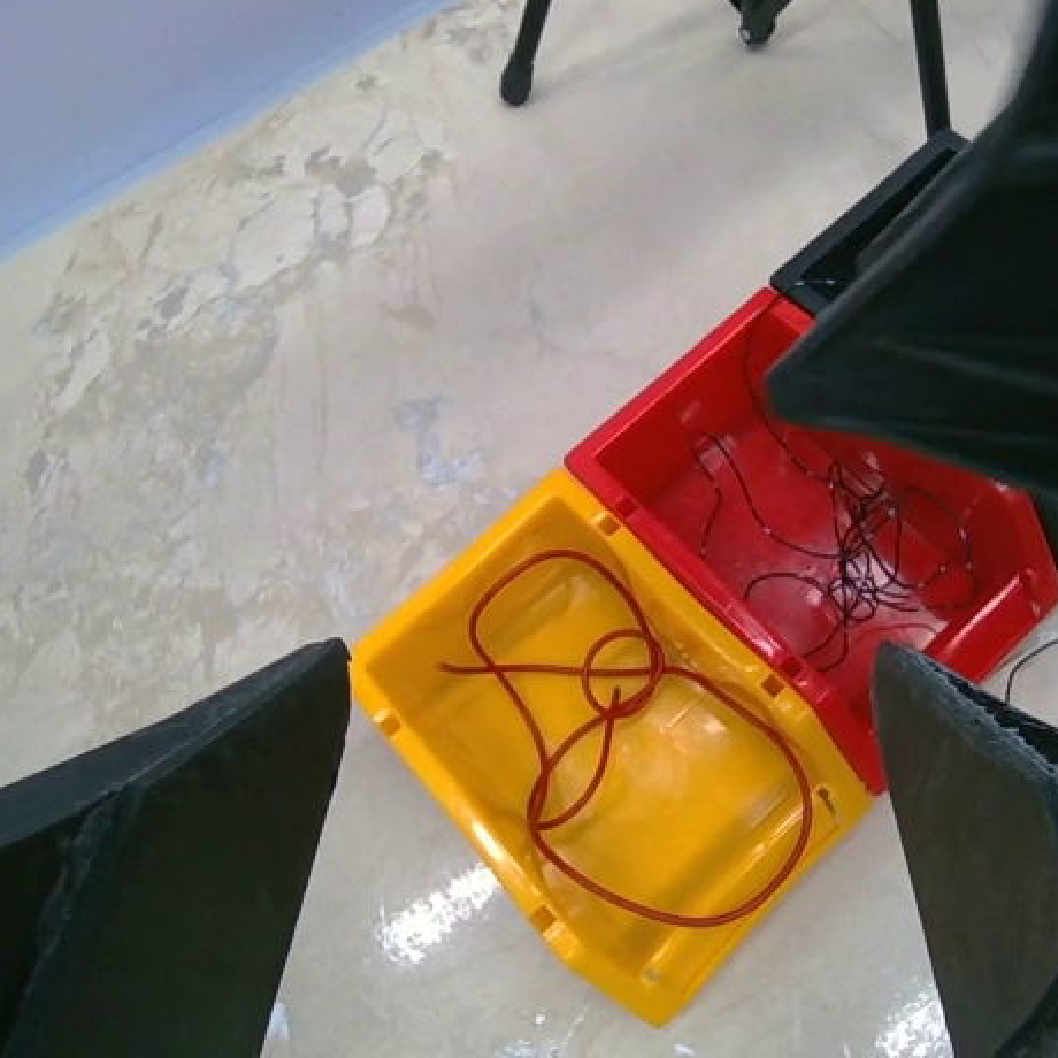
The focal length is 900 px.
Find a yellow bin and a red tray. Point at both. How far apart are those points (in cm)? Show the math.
Yellow bin: pixel (684, 829), depth ≈ 38.1 cm
Red tray: pixel (971, 553), depth ≈ 39.5 cm
Gap across the image ≈ 17.3 cm
Depth gap = 39.5 - 38.1 = 1.4 cm
Straight-line distance = √(gap across the image² + depth gap²) = √(17.3² + 1.4²) = 17.4 cm
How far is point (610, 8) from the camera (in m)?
0.56
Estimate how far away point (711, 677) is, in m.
0.37
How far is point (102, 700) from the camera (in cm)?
42.3
